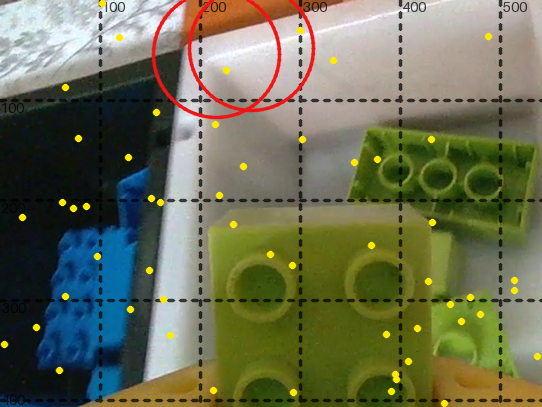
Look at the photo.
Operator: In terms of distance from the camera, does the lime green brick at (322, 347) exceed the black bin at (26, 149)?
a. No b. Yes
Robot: a
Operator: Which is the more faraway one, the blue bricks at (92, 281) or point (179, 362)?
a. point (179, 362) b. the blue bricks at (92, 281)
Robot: b
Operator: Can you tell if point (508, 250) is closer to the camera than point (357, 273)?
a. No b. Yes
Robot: a
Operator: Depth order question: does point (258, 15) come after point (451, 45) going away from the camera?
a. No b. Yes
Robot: b
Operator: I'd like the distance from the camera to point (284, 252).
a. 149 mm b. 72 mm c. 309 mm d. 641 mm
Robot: b
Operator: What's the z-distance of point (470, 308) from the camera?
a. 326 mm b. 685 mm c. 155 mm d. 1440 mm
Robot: c
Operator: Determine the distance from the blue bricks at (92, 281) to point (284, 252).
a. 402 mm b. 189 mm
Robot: b
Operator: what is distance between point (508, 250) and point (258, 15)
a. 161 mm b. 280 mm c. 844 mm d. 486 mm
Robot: a
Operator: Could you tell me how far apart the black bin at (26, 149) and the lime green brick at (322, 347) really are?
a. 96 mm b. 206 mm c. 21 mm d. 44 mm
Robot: b
